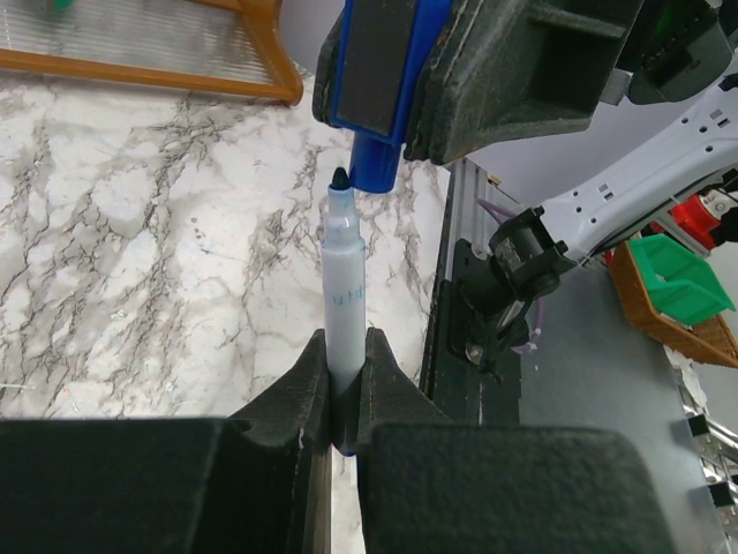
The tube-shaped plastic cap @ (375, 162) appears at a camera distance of 0.079m.
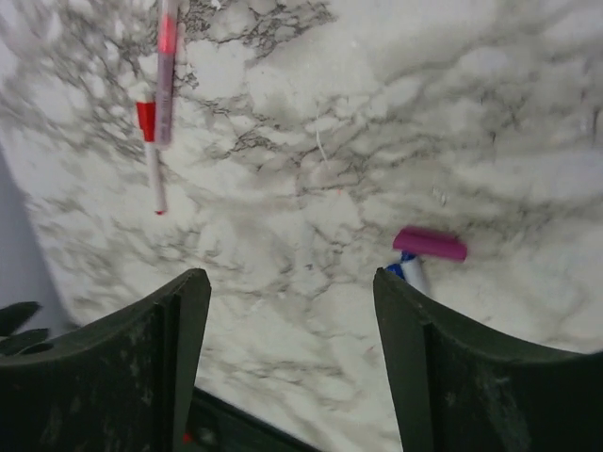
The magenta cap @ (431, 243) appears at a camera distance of 0.215m.
